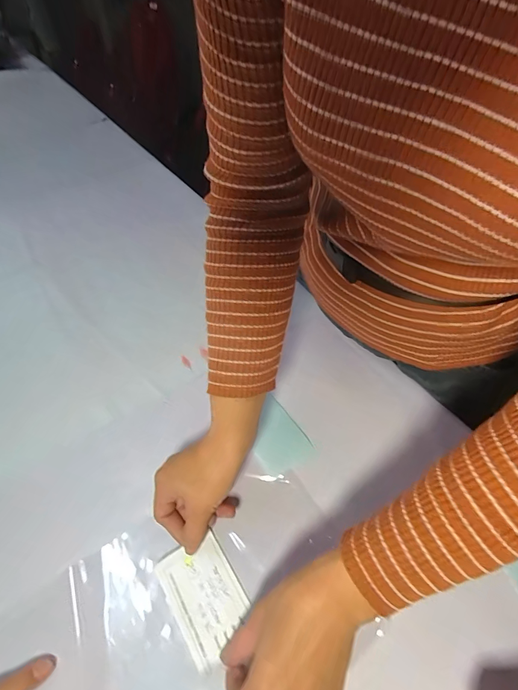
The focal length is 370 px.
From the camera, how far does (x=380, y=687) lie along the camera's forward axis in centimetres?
29.0

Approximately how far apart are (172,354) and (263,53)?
1.250 m

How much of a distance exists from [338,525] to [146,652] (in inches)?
7.76

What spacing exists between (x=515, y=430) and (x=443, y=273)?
127 mm

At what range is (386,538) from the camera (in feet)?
0.795

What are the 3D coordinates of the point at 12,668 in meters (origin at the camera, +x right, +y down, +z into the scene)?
(-0.200, 0.263, 0.298)

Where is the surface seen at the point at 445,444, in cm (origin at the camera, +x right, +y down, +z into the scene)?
(20.7, 11.0, 40.8)

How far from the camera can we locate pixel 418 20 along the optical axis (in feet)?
0.501

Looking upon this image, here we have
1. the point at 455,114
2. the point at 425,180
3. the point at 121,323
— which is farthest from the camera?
the point at 121,323

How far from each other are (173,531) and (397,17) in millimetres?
396

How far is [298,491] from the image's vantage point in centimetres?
38.6

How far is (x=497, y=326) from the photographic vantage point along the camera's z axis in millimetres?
350

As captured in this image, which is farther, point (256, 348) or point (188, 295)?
point (188, 295)

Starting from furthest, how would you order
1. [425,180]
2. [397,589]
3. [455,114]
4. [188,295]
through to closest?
[188,295] → [397,589] → [425,180] → [455,114]

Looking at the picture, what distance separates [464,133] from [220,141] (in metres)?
0.160

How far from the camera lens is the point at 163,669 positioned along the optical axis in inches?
11.79

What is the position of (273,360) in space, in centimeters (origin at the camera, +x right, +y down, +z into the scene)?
(1.3, 1.5, 33.7)

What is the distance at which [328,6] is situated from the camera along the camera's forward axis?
163 millimetres

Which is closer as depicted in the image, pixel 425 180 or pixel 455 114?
pixel 455 114

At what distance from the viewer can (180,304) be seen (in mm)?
1513

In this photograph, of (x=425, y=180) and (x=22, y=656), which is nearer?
(x=425, y=180)

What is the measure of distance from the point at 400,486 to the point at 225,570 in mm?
197

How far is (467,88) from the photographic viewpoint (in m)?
0.159
